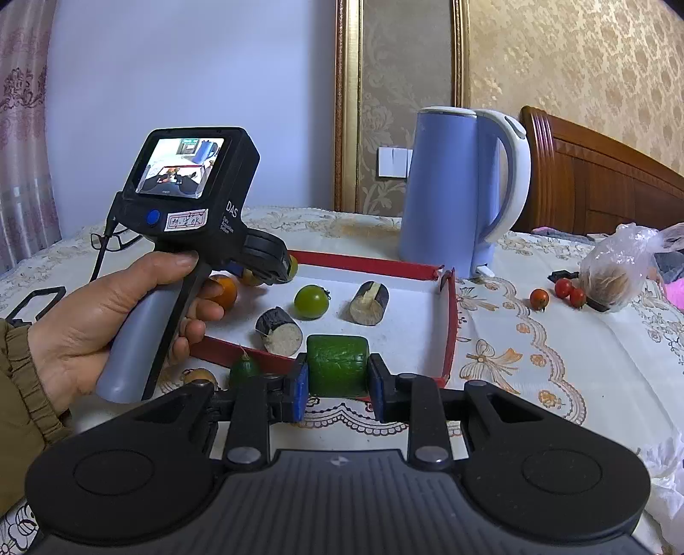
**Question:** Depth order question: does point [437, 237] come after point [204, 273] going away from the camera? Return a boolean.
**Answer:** true

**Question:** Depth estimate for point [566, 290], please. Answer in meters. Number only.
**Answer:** 0.363

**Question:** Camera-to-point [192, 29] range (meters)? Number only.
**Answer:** 0.755

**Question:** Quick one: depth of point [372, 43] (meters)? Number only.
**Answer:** 0.740

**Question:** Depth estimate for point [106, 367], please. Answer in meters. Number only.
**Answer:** 0.144

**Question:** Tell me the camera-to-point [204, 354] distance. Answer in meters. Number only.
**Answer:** 0.257

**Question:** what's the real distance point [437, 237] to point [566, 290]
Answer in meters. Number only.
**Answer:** 0.204

